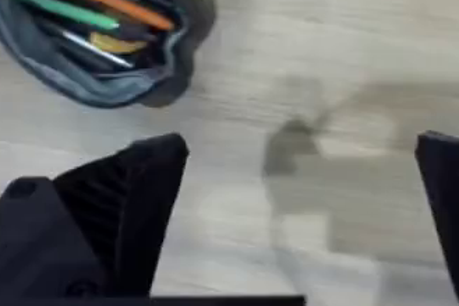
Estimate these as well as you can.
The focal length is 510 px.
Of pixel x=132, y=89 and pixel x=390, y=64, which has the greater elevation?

pixel x=132, y=89

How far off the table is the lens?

411 mm

